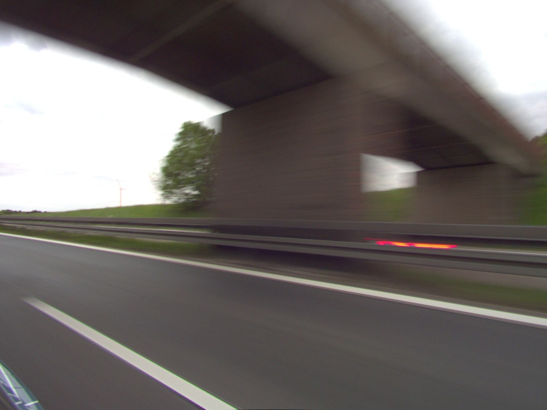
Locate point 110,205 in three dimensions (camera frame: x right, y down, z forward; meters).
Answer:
(-28.97, 0.17, 60.61)

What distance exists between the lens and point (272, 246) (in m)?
8.18

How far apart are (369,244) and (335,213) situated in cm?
147

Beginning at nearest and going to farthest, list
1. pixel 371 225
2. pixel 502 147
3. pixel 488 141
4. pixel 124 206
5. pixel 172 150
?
pixel 371 225 → pixel 488 141 → pixel 502 147 → pixel 172 150 → pixel 124 206

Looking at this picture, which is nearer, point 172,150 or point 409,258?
point 409,258

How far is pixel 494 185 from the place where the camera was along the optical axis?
18109mm

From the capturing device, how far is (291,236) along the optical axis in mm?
7813

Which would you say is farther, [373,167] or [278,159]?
[278,159]

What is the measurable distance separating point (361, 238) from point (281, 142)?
327cm

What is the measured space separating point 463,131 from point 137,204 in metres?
49.6

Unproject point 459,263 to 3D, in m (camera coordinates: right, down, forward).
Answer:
(3.02, 0.92, 5.51)

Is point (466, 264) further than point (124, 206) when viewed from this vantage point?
No

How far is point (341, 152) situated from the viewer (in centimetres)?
775

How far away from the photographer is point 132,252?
1134 cm

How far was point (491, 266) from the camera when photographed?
5.32 meters

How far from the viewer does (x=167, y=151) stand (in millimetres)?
43300

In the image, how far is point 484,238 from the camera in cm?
759

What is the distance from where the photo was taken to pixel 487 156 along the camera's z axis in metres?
18.7

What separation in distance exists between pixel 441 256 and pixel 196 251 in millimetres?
7380

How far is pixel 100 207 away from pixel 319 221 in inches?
2411

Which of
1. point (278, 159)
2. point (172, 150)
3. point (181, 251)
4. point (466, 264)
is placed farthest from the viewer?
point (172, 150)

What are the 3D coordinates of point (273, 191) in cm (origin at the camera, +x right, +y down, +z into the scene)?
(0, -35, 909)

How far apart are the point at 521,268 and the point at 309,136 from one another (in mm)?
5096
